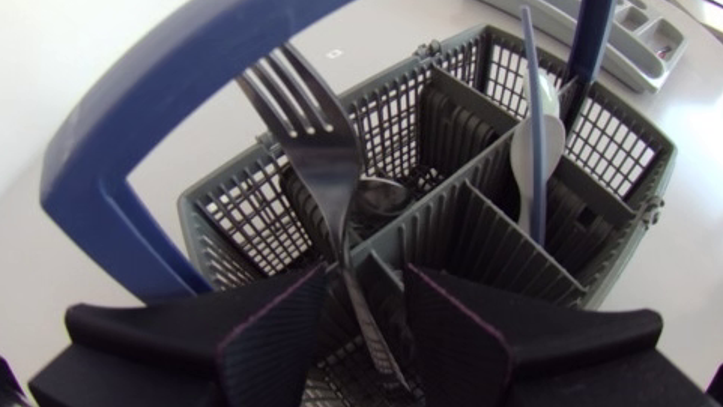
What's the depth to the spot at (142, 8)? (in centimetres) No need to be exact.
The depth is 40 cm.
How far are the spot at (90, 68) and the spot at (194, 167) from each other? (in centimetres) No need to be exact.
Estimated: 34 cm.
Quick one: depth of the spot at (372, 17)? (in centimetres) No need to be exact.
About 44 cm from the camera.
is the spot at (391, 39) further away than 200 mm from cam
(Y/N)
Y
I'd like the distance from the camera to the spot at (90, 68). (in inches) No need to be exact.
Looks like 16 in.
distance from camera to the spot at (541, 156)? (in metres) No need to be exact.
Looks like 0.16 m.
